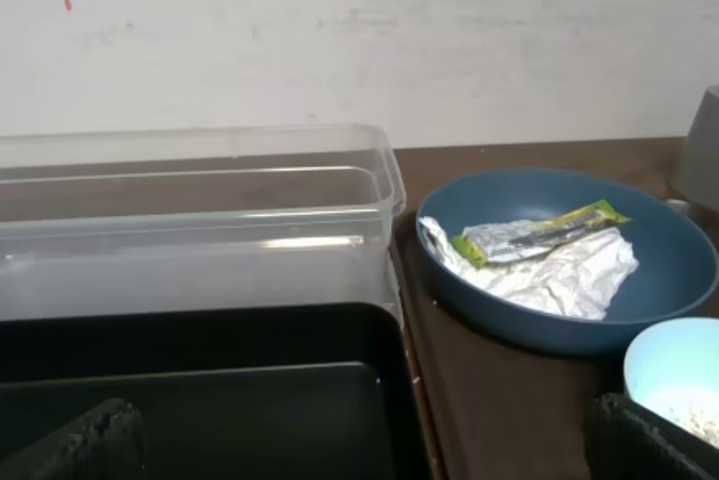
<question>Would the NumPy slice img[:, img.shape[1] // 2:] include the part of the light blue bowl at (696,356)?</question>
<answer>yes</answer>
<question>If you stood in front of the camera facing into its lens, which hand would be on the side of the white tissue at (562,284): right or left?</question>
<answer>left</answer>
